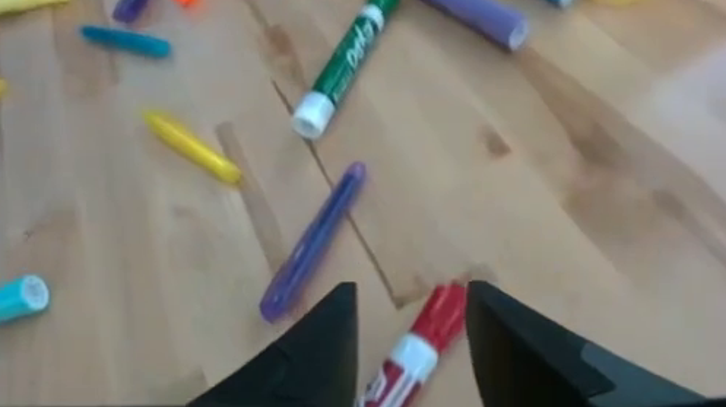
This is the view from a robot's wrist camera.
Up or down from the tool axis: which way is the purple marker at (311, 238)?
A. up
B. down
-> B. down
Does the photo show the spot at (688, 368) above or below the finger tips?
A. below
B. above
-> A. below
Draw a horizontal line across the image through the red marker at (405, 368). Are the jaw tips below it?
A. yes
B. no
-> B. no
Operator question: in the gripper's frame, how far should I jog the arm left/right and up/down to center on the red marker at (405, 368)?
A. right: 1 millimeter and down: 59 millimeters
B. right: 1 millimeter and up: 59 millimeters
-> A. right: 1 millimeter and down: 59 millimeters
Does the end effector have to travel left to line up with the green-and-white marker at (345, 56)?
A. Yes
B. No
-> A. Yes
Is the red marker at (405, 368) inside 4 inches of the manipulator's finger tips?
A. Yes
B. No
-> A. Yes
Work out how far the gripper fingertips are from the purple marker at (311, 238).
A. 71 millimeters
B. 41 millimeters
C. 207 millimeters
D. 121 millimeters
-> D. 121 millimeters
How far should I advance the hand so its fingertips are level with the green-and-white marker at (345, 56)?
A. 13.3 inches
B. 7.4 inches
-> B. 7.4 inches
